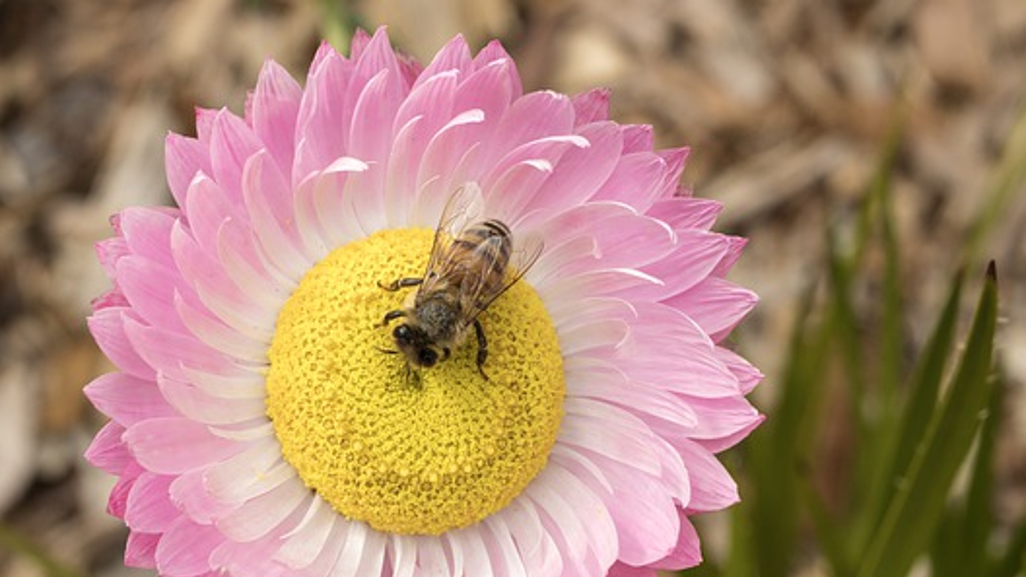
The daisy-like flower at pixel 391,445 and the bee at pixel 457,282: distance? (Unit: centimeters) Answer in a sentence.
The distance from the daisy-like flower at pixel 391,445 to the bee at pixel 457,282 is 1.4 cm.
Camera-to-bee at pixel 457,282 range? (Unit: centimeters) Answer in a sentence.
The bee at pixel 457,282 appears at a camera distance of 16.5 cm.
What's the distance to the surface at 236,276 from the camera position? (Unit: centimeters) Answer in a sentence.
The estimated depth of the surface at 236,276 from the camera is 16.9 cm.
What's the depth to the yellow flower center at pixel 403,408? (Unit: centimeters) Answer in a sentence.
In this image, the depth of the yellow flower center at pixel 403,408 is roughly 17.0 cm.
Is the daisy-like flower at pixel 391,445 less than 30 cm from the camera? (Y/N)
Y
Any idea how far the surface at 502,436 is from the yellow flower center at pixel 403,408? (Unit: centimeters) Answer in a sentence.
The Euclidean distance from the surface at 502,436 to the yellow flower center at pixel 403,408 measures 0.8 cm.
